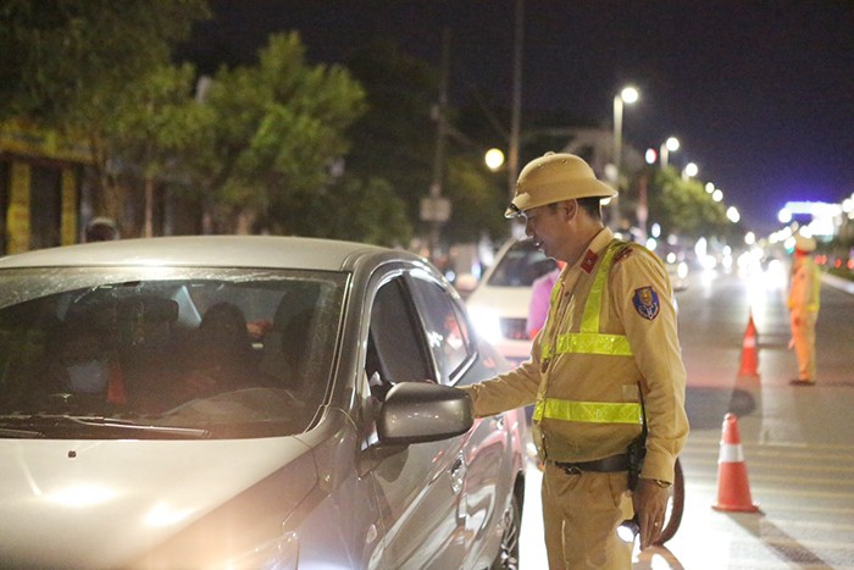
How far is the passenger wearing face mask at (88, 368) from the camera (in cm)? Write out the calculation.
Endpoints: (88, 323), (88, 395)
Actual size ≈ 23.6 cm
Apparent size = 395 − 323 = 72 px
Focal length ≈ 1350 px
Distance from the camera = focal length × actual size ÷ apparent size = 1350 × 23.6 ÷ 72 = 442.5 cm
